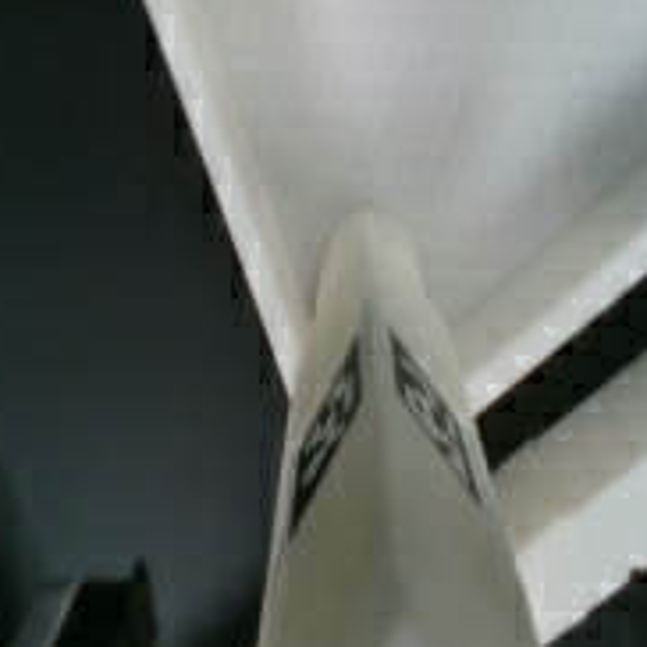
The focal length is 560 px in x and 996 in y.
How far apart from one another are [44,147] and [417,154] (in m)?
0.118

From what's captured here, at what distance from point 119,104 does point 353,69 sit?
0.074 meters

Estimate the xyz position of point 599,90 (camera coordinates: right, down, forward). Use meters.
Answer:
(0.084, -0.040, 0.169)

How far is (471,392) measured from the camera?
15.8cm

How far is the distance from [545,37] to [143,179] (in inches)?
5.02

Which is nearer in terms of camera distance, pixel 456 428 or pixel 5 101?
pixel 456 428

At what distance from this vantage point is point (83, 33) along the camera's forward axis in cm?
17.6

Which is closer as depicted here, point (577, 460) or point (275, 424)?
point (577, 460)

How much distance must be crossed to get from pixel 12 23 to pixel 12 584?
0.374ft

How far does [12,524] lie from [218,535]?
0.074 metres

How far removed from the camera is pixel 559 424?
188 millimetres

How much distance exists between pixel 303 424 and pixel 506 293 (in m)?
0.084

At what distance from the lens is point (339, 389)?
106 millimetres

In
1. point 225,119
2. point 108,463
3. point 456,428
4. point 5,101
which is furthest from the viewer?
point 108,463

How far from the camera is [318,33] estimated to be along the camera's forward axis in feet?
0.558

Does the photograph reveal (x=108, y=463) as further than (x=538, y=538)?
Yes

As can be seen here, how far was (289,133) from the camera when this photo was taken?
176 mm

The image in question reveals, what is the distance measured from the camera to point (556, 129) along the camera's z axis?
17.1cm

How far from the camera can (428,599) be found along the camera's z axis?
2.36 inches

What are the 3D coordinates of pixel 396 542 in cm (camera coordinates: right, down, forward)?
(0.8, 1.4, 6.2)

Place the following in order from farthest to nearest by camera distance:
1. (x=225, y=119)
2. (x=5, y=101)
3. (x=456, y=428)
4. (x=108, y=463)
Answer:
(x=108, y=463) → (x=5, y=101) → (x=225, y=119) → (x=456, y=428)

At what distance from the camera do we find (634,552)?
0.539ft

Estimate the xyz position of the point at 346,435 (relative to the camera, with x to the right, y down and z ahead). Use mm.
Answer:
(4, 10, 90)
